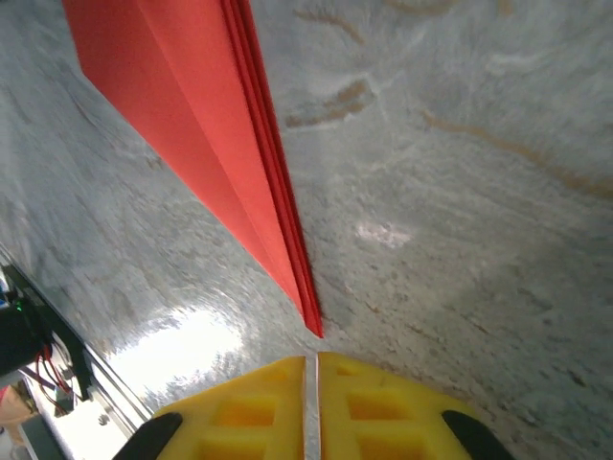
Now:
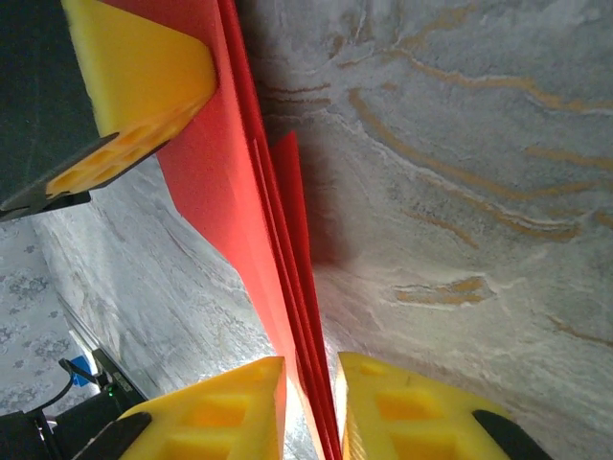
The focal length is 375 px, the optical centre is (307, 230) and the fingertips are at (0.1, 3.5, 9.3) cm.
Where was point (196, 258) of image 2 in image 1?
[101, 125]
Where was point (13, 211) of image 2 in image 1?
out of view
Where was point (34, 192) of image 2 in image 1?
out of view
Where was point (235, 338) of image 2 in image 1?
[138, 216]
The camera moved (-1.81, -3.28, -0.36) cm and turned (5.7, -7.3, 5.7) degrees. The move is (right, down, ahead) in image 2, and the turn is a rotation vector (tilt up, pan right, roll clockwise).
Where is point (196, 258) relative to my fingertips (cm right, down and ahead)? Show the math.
In image 1: (101, 125)
Lens distortion: small
Without the rotation = (101, 125) rotated by (-5.7, 7.3, -5.7) degrees = (156, 186)
Parallax in y = 186 - 258 = -72 px
Pixels from centre = 186 - 230 = -44 px
Depth = (focal length × move down - pixels from centre × move ahead) / parallax = (375 × (-3.28) - (-44) × (-0.36)) / (-72) = (-1230 - 15.84) / (-72) = -1245.84 / (-72) = 17.3 cm
Right of the camera = (x - centre x) × depth / focal length = (196 - 307) × 17.3 / 375 = -5.1 cm
Down from the camera = (y - centre y) × depth / focal length = (258 - 230) × 17.3 / 375 = 1.3 cm
From the fingertips = (right, down, depth) - fingertips = (-5.1, 1.3, 17.3) - (0.1, 3.5, 9.3) = (-5.2, -2.2, 8.0) cm
If I closed now, would that point be between the fingertips? no
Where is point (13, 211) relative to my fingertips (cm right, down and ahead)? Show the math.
In image 1: out of view, so can't triangulate
Depth by eye ≈ 10.7 cm
Right of the camera = (x - centre x) × depth / focal length = (13 - 307) × 10.7 / 375 = -8.4 cm
Down from the camera = (y - centre y) × depth / focal length = (211 - 230) × 10.7 / 375 = -0.5 cm
From the fingertips = (right, down, depth) - fingertips = (-8.4, -0.5, 10.7) - (0.1, 3.5, 9.3) = (-8.5, -4.0, 1.4) cm
If I closed now, would that point be between the fingertips? no
